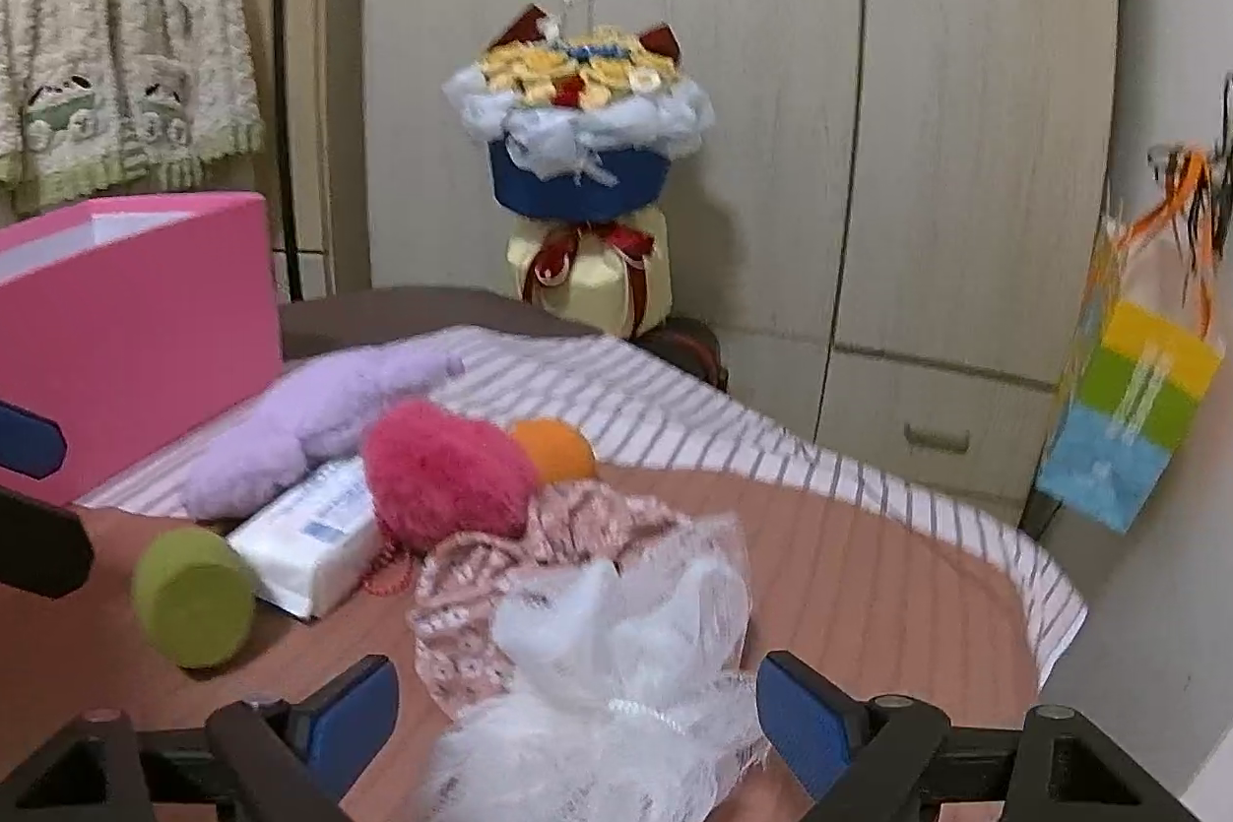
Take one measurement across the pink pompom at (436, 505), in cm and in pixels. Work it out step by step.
Real span ≈ 4.7 cm
Edges: (417, 554), (471, 418)
Span in the image = √((471 - 417)² + (554 - 418)²) = 146 px
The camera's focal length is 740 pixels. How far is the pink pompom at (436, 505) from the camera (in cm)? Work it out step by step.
Distance = focal length × real span / span in the image = 740 × 4.7 / 146 = 23.8 cm
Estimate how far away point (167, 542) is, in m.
0.197
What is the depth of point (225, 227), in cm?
32.2
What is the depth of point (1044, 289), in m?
0.782
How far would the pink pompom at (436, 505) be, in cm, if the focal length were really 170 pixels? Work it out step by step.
Distance = focal length × real span / span in the image = 170 × 4.7 / 146 = 5.5 cm
